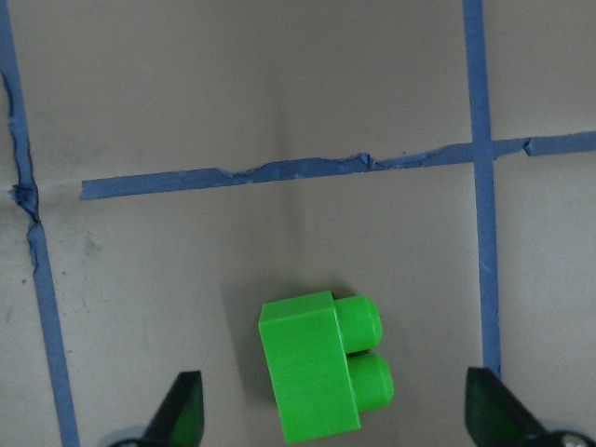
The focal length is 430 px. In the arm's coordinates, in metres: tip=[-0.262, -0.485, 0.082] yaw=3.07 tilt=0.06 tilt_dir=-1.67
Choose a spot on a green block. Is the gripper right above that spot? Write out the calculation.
Green block: pixel (323, 386)
Where the gripper would land: (325, 339)
Error right in the image ≈ -0.001 m
Error up in the image ≈ -0.023 m
Image right, in the arm's axes = (cos(yaw), sin(yaw)) = (cos(3.07), sin(3.07)) = (-0.997, 0.072)
Image up, in the arm's axes = (-sin(yaw), cos(yaw)) = (-0.072, -0.997)
Move = error right × image right + error up × image up = -0.001 × (-0.997, 0.072) + (-0.023) × (-0.072, -0.997) = (0.003, 0.023) m
New position = tip + move = (-0.262, -0.485) + (0.003, 0.023) = (-0.259, -0.462) m
Distance to move = √(0.003² + 0.023²) = 0.023 m
Lined up (within 0.02 m)? 0.023 ≥ 0.02, so no
